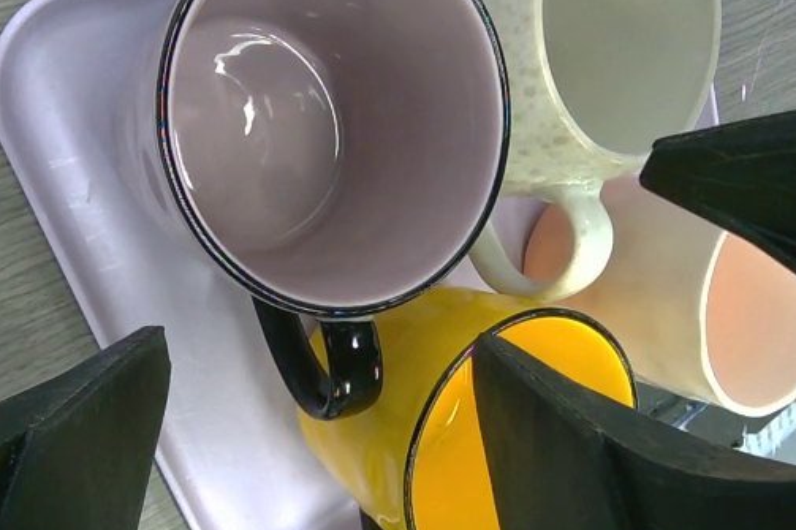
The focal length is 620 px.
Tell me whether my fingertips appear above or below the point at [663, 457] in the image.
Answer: above
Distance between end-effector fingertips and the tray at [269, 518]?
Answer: 12.0 centimetres
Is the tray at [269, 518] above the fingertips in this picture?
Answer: no
